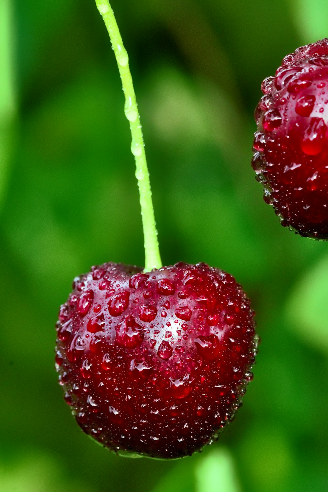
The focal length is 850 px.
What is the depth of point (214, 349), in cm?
8.6
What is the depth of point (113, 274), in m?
0.091
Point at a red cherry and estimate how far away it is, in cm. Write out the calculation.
Position in the image: (156, 356)
Endpoints: (67, 403), (249, 307)
Apparent size = √((249 − 67)² + (403 − 307)²) = 206 px
Real size ≈ 2.1 cm
Depth = focal length × real size / apparent size = 850 × 2.1 / 206 = 8.7 cm
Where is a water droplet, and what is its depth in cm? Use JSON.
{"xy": [129, 332], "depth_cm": 8.5}
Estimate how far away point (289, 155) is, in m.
0.078
